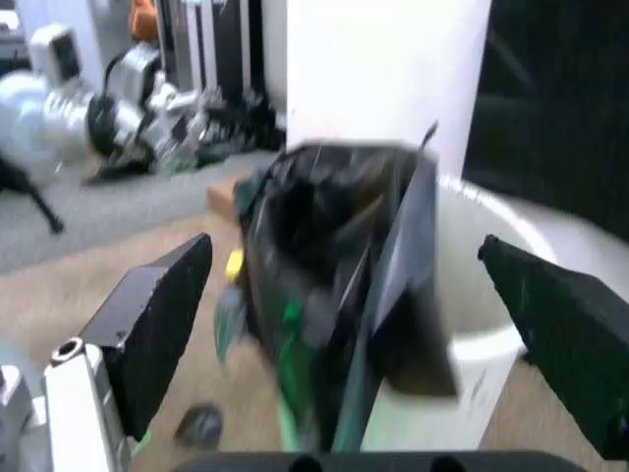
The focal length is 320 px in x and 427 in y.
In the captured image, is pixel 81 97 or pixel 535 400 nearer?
pixel 81 97

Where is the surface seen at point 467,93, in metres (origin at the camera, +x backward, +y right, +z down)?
(-0.559, 0.276, -0.192)

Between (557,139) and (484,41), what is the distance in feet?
0.551

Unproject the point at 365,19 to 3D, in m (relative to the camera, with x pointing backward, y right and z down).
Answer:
(-0.704, 0.121, -0.366)

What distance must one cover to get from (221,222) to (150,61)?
48.6 centimetres

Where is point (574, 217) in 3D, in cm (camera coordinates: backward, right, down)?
(-47.2, 39.4, -2.5)

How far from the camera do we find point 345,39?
2.497 ft

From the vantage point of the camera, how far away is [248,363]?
1.731 ft

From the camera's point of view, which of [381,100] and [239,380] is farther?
[381,100]

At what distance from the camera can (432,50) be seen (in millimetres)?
593

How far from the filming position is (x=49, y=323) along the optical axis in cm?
59.8

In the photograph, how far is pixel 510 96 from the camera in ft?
1.553

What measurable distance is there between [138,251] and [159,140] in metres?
0.419

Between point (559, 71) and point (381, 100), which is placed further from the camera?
point (381, 100)

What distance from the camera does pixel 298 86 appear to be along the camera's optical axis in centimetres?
94.7

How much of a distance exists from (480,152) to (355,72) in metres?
0.350

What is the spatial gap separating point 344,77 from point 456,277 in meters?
0.546

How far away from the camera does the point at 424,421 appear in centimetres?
21.9

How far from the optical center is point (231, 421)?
1.487ft

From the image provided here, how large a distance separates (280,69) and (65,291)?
3.148 ft

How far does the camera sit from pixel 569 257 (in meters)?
0.486

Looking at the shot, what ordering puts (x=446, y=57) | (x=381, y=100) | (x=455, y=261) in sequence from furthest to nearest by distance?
(x=381, y=100) → (x=446, y=57) → (x=455, y=261)

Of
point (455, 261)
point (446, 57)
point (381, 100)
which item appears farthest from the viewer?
point (381, 100)
